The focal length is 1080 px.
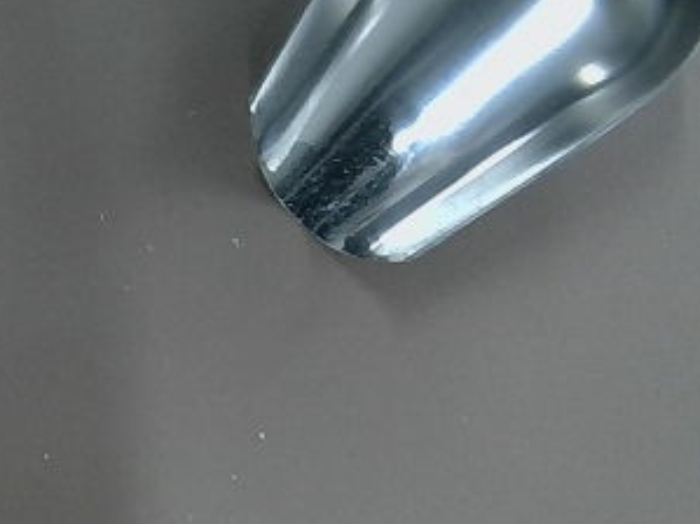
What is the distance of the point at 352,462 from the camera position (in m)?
0.347

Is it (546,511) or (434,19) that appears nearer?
(434,19)

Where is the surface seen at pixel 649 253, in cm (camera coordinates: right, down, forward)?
(9.3, -0.2, 35.7)

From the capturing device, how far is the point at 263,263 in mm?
349

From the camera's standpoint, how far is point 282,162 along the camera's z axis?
0.339 metres

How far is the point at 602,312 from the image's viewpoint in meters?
0.355

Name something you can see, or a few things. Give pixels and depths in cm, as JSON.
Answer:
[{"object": "steel scoop", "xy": [504, 31], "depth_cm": 33.1}]

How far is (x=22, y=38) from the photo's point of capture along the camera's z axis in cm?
34.8

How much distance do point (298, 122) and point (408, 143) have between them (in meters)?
0.034

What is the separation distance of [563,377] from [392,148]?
92 millimetres

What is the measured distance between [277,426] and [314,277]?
0.050m

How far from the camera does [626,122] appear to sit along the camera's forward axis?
358 mm

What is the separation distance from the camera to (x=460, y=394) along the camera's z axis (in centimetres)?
35.1

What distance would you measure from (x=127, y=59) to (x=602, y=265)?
164 mm

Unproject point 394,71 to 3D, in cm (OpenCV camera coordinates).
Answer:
(1.2, -5.6, 33.0)

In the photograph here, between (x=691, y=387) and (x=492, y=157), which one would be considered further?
(x=691, y=387)

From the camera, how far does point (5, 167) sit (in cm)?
34.5
